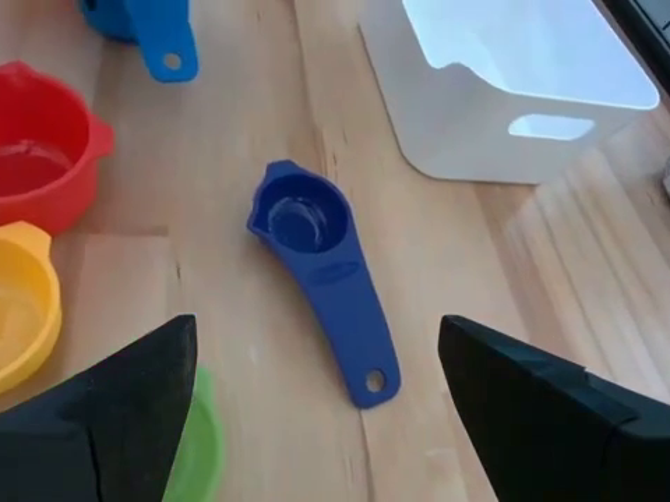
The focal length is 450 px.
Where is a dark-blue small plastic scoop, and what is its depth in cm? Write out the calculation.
Pixel: (300, 218)
Edges: (268, 165), (400, 385)
Size in the image = sqrt((400 - 268)^2 + (385 - 165)^2) = 257 px
Real size: about 13.4 cm
Distance from the camera = focal length * real size / size in the image = 450 * 13.4 / 257 = 23.5 cm
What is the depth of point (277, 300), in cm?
23.8
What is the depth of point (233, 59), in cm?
32.4
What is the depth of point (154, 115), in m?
0.28
